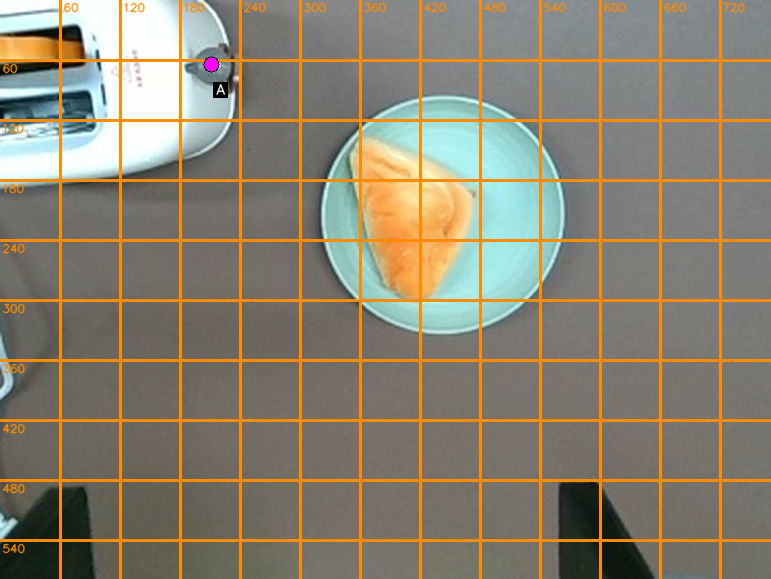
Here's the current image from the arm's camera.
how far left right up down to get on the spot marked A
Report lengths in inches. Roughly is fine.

left 4, then up 4

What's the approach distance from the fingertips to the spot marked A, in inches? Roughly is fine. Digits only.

15

